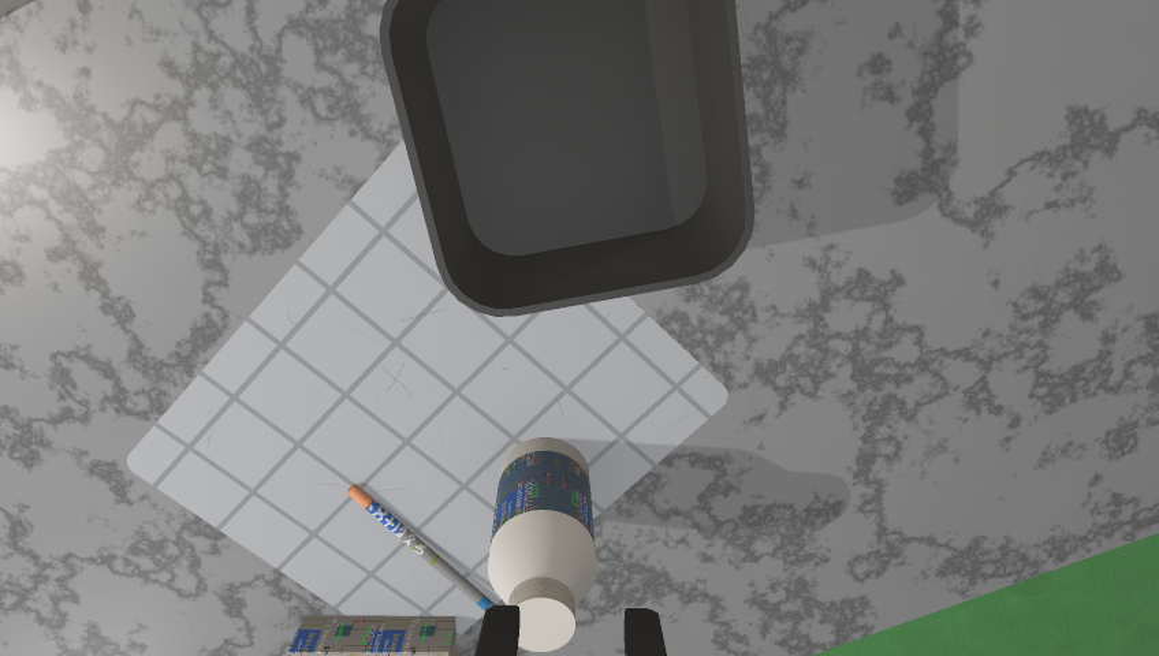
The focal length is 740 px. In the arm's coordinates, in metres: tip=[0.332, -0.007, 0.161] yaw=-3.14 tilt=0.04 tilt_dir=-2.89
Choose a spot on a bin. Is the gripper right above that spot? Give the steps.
Bin: pixel (573, 144)
Spot straight below the gripper: (562, 300)
Gap right in the picture ≈ 0.005 m
Gap up in the picture ≈ 0.052 m
Picture right, in the arm's axes = (cos(yaw), sin(yaw)) = (cos(-3.14), sin(-3.14)) = (-1.000, -0.002)
Picture up, in the arm's axes = (-sin(yaw), cos(yaw)) = (0.002, -1.000)
Move = gap right × picture right + gap up × picture up = 0.005 × (-1.000, -0.002) + 0.052 × (0.002, -1.000) = (-0.005, -0.052) m
New position = tip + move = (0.332, -0.007) + (-0.005, -0.052) = (0.327, -0.059) m
Length of the move = √((-0.005)² + (-0.052)²) = 0.052 m
Lined up (within 0.02 m)? 0.052 ≥ 0.02, so no
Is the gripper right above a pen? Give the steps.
Pen: pixel (418, 547)
Spot straight below the gripper: (562, 300)
Gap right in the picture ≈ -0.081 m
Gap up in the picture ≈ -0.182 m
Picture right, in the arm's axes = (cos(yaw), sin(yaw)) = (cos(-3.14), sin(-3.14)) = (-1.000, -0.002)
Picture up, in the arm's axes = (-sin(yaw), cos(yaw)) = (0.002, -1.000)
Move = gap right × picture right + gap up × picture up = -0.081 × (-1.000, -0.002) + (-0.182) × (0.002, -1.000) = (0.081, 0.182) m
New position = tip + move = (0.332, -0.007) + (0.081, 0.182) = (0.413, 0.175) m
Length of the move = √(0.081² + 0.182²) = 0.199 m
Lined up (within 0.02 m)? 0.199 ≥ 0.02, so no
